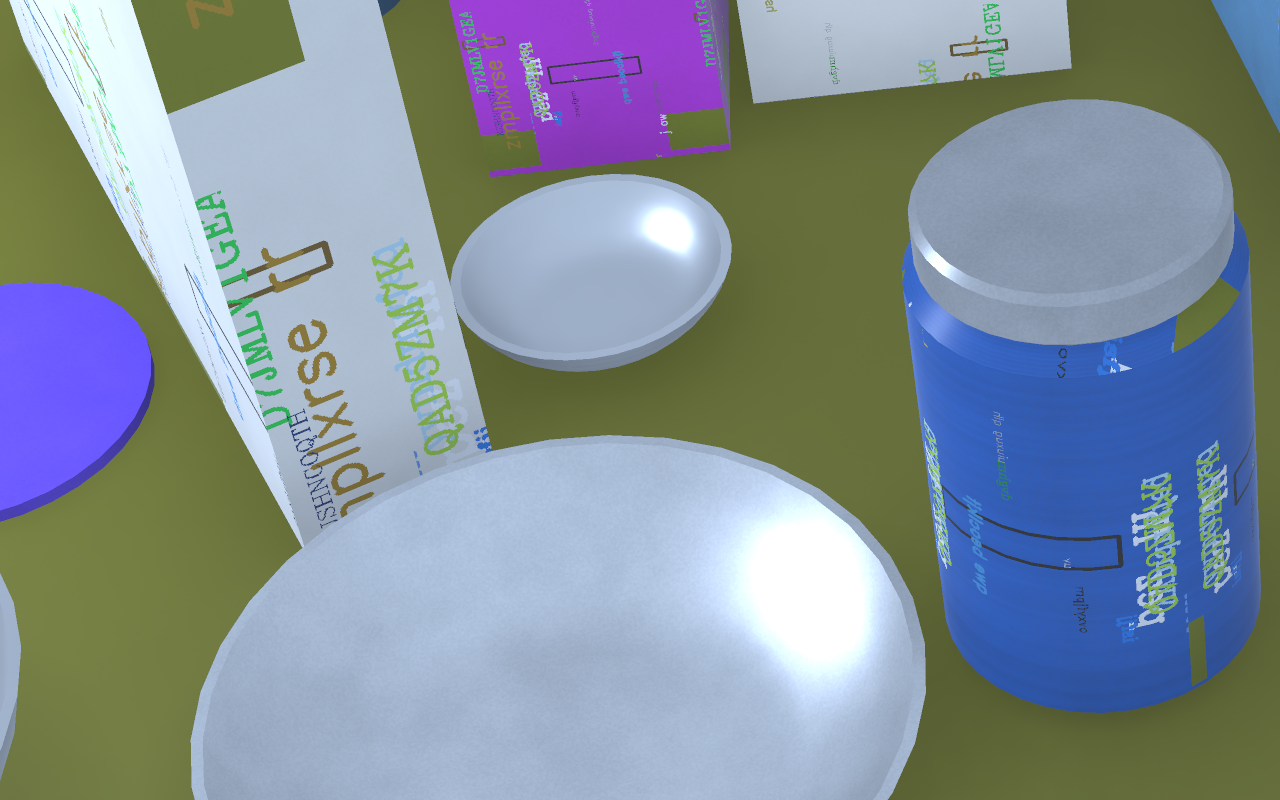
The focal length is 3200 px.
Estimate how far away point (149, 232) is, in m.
0.919
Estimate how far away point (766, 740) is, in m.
0.786
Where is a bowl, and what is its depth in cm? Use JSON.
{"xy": [592, 271], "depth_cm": 92.9}
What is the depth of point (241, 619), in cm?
80.5
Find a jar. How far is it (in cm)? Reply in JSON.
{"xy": [1087, 402], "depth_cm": 70.5}
